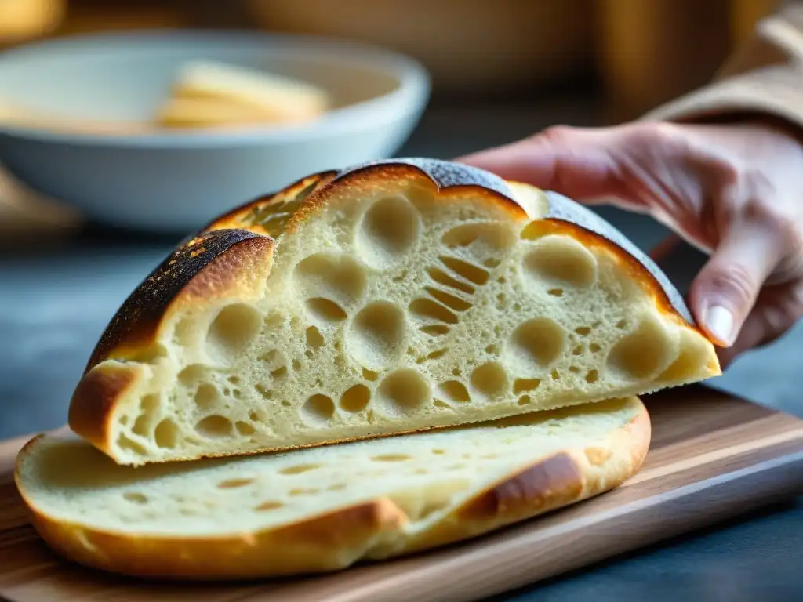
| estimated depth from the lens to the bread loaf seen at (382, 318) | 62.7 centimetres |
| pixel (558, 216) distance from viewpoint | 63.4 centimetres |
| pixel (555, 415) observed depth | 63.5 centimetres |
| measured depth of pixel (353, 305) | 61.9 centimetres |
